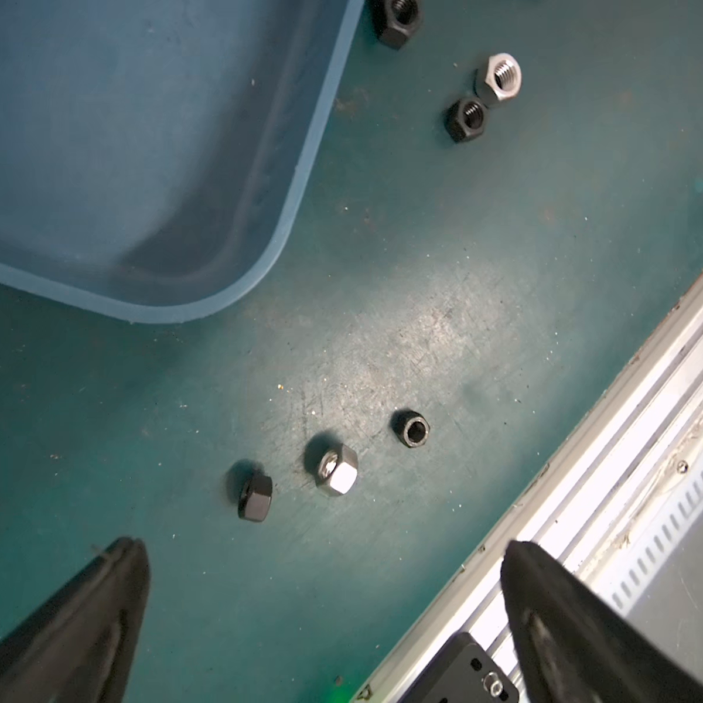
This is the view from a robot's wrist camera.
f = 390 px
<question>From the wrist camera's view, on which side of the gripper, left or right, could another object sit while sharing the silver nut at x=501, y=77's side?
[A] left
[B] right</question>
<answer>B</answer>
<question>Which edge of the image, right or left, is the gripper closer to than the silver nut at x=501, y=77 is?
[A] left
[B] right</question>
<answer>A</answer>
